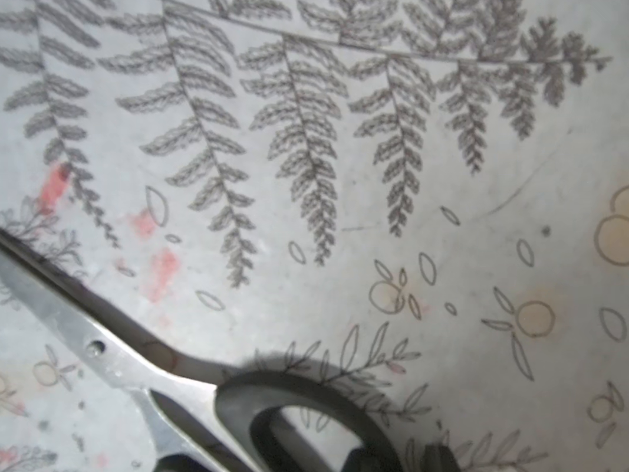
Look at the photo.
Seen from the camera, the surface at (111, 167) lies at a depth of 9.7 cm.
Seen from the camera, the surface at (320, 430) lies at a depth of 9.6 cm.
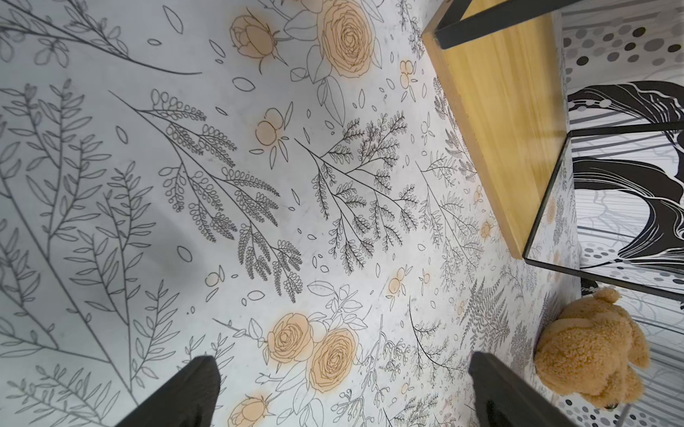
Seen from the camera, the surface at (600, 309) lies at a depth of 50.4 cm.
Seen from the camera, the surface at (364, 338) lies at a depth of 19.3 cm.
